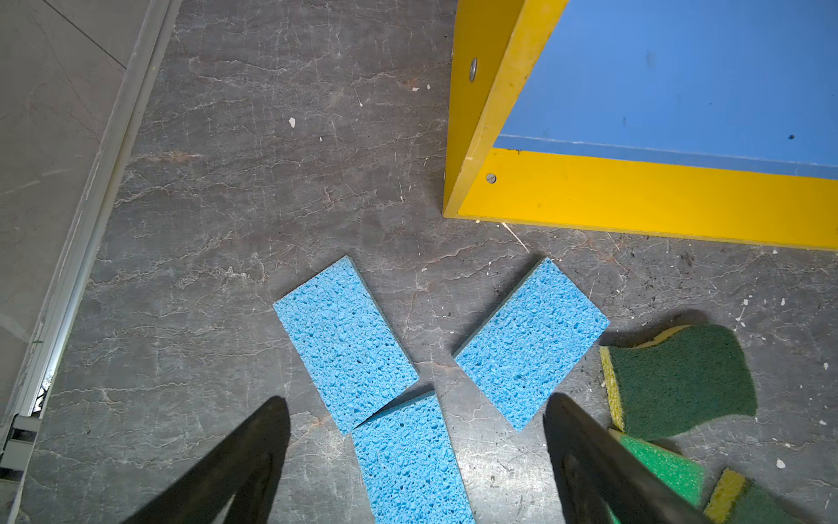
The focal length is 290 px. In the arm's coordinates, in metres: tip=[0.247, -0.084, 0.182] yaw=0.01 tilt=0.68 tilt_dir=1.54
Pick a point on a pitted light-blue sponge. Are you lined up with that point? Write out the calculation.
Pitted light-blue sponge: at (530, 343)
Going straight down, the gripper lands at: (411, 355)
Offset right in the picture ~ 0.101 m
Offset up in the picture ~ 0.010 m
Picture right, in the arm's axes = (cos(yaw), sin(yaw)) = (cos(0.01), sin(0.01)) = (1.000, 0.010)
Picture up, in the arm's axes = (-sin(yaw), cos(yaw)) = (-0.010, 1.000)
Move = offset right * picture right + offset up * picture up = 0.101 * (1.000, 0.010) + 0.010 * (-0.010, 1.000) = (0.101, 0.011) m
Target = tip + move = (0.247, -0.084) + (0.101, 0.011) = (0.348, -0.073) m
Distance to move = sqrt(0.101**2 + 0.011**2) = 0.102 m
Lined up (within 0.02 m)? 0.102 >= 0.02, so no
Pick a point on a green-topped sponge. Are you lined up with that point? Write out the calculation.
Green-topped sponge: at (679, 380)
Going straight down, the gripper lands at: (411, 355)
Offset right in the picture ~ 0.220 m
Offset up in the picture ~ -0.018 m
Picture right, in the arm's axes = (cos(yaw), sin(yaw)) = (cos(0.01), sin(0.01)) = (1.000, 0.010)
Picture up, in the arm's axes = (-sin(yaw), cos(yaw)) = (-0.010, 1.000)
Move = offset right * picture right + offset up * picture up = 0.220 * (1.000, 0.010) + (-0.018) * (-0.010, 1.000) = (0.220, -0.016) m
Target = tip + move = (0.247, -0.084) + (0.220, -0.016) = (0.467, -0.100) m
Distance to move = sqrt(0.220**2 + (-0.016)**2) = 0.221 m
Lined up (within 0.02 m)? 0.221 >= 0.02, so no
